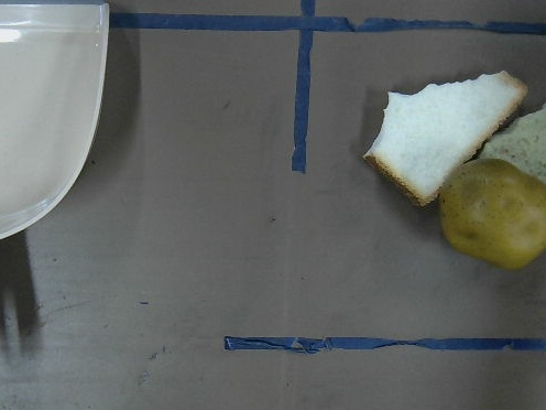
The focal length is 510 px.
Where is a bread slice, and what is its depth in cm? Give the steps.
Location: (436, 127)
Edges: (414, 94), (476, 150)
Span in the image = √((476 - 414)² + (150 - 94)²) = 84 px
Real span ≈ 6.1 cm
Distance = focal length × real span / span in the image = 510 × 6.1 / 84 = 37.0 cm
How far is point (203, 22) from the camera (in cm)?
36.3
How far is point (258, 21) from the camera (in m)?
0.364
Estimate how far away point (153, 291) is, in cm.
39.8
